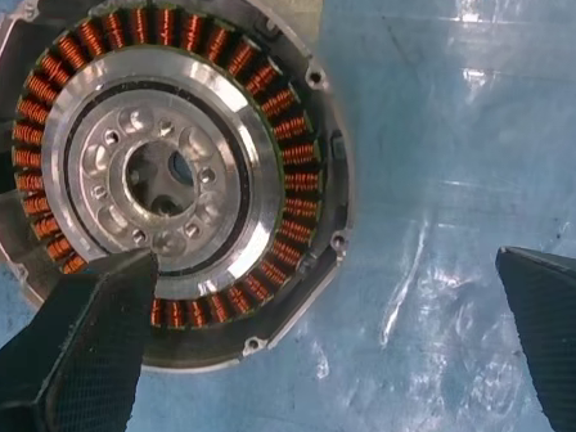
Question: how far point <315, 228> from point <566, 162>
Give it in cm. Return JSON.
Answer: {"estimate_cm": 6.3}

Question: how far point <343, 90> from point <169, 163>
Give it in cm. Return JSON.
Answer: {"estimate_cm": 4.7}

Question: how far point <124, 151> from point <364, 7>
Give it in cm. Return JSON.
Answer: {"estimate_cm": 6.6}

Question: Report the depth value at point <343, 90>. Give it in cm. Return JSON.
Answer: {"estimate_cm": 13.0}

